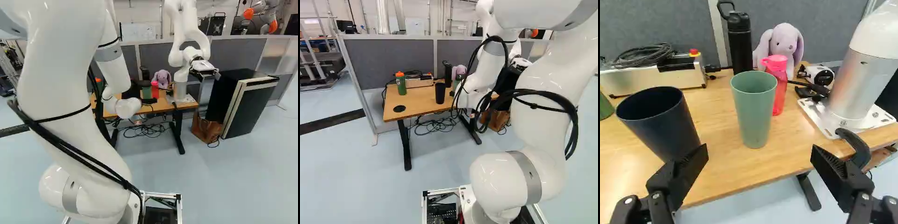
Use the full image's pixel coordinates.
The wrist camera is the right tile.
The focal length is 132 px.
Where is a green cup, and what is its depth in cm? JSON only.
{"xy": [754, 114], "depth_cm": 24.6}
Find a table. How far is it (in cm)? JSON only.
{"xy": [722, 167], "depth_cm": 29.5}
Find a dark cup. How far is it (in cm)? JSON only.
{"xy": [664, 121], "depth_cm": 18.1}
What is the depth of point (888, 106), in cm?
85.4
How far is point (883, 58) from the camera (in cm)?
27.5
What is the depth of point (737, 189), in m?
0.262
